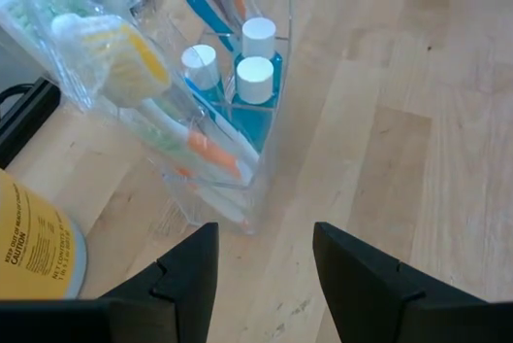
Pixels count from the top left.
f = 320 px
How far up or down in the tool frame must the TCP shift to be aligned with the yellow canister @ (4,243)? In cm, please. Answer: down by 3.0 cm
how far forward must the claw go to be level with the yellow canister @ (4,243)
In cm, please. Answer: roughly 4.1 cm
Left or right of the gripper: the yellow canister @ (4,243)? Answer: left
